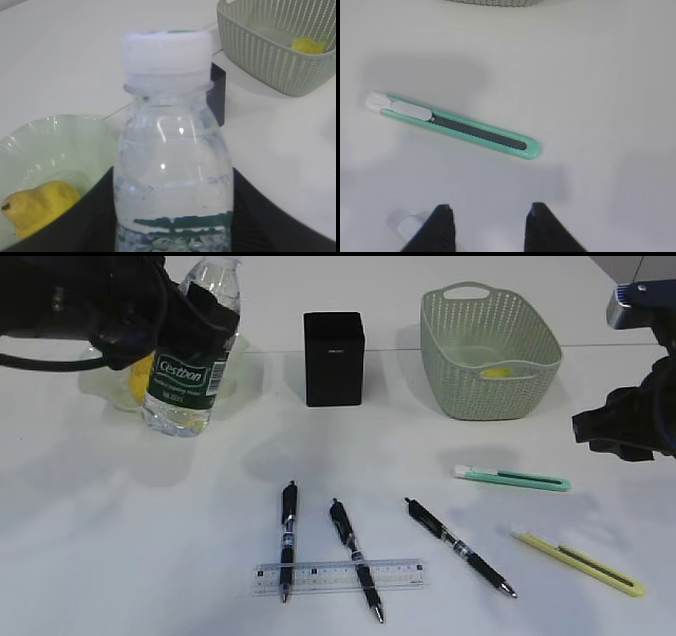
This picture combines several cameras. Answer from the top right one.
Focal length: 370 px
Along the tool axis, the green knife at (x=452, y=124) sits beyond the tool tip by 14.3 centimeters.
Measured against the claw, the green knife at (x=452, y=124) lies left.
